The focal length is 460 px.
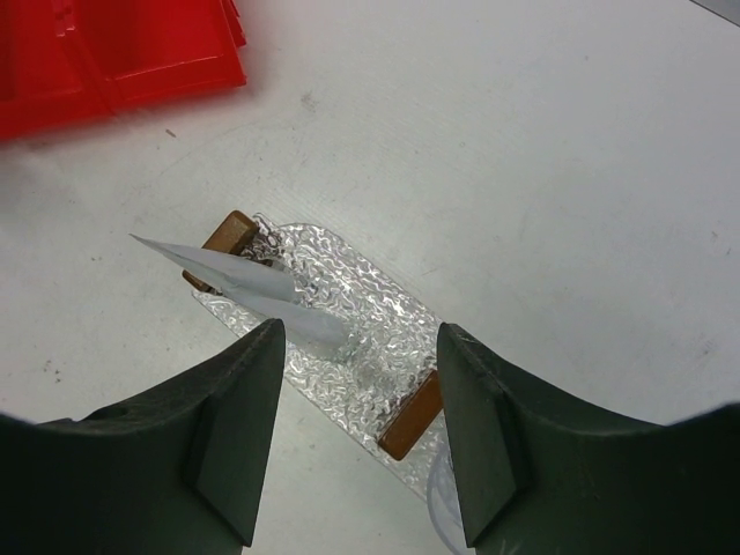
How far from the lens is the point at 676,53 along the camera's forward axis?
1.247ft

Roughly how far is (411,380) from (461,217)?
139 mm

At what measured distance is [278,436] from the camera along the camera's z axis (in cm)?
36.6

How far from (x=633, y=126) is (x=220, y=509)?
16.42 inches

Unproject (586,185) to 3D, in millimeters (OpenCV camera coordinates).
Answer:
(180, -74, 372)

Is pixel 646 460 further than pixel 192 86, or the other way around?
pixel 192 86

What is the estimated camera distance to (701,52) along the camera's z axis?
0.378 m

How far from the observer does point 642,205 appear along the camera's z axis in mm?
366

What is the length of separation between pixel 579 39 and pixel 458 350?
15.24 inches

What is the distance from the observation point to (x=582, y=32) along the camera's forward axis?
0.390m

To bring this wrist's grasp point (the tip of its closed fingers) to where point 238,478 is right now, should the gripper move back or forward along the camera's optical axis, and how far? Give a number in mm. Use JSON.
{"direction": "back", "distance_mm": 50}

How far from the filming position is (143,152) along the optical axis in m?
0.411

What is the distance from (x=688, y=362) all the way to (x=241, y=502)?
369 mm

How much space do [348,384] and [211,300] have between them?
0.135m

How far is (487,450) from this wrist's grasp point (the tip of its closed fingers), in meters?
0.067

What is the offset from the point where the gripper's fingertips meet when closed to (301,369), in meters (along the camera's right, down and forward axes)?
(-0.051, 0.057, 0.218)

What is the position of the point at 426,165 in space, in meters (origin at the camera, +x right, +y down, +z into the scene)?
(0.050, -0.093, 0.386)

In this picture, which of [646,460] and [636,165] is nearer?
[646,460]

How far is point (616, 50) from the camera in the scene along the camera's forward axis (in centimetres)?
38.5

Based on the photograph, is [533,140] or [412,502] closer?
[412,502]

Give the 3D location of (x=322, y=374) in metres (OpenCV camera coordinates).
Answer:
(-0.036, 0.078, 0.364)

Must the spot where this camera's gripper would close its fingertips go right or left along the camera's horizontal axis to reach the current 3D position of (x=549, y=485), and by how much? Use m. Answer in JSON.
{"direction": "right", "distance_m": 0.027}

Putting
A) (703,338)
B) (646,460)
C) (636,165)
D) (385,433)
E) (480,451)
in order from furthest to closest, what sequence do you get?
(636,165) > (703,338) > (385,433) > (480,451) > (646,460)

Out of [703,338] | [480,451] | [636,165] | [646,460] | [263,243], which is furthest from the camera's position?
[636,165]

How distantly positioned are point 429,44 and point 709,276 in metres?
0.301

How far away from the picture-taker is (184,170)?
15.94 inches

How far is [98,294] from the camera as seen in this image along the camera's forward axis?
0.396 m
